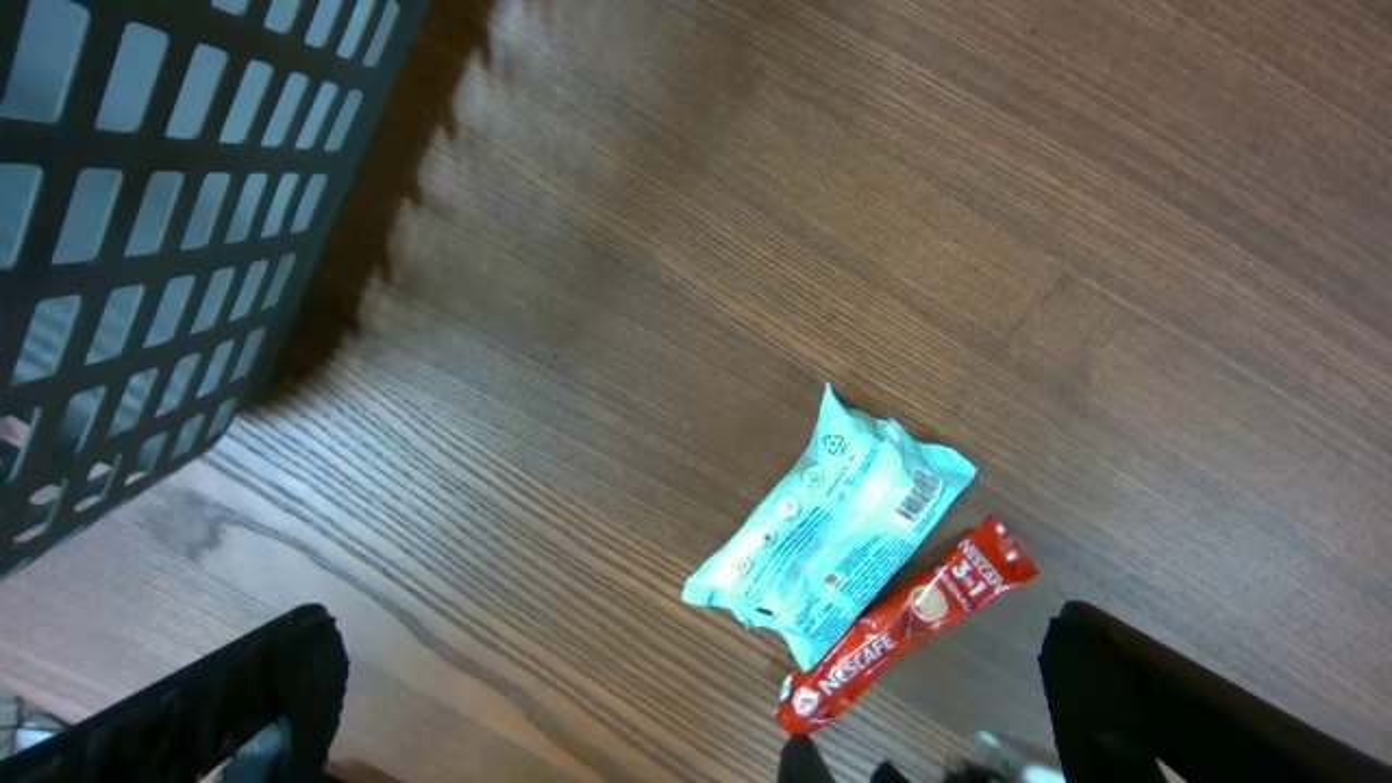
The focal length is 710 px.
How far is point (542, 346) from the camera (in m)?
0.346
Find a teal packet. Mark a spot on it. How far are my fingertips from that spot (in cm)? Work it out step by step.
Where the fingertips would meet: at (689, 643), depth ≈ 9.5 cm
Teal packet: at (842, 520), depth ≈ 32.3 cm
Forward = object depth − fingertip depth = 32.3 − 9.5 = 22.8 cm
Right of the fingertips ≈ 6.8 cm
Down from the fingertips ≈ 2.5 cm
Distance = √(forward² + right² + down²) = √(22.8² + 6.8² + 2.5²) = 23.9 cm
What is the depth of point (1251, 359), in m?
0.327
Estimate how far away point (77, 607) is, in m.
0.398
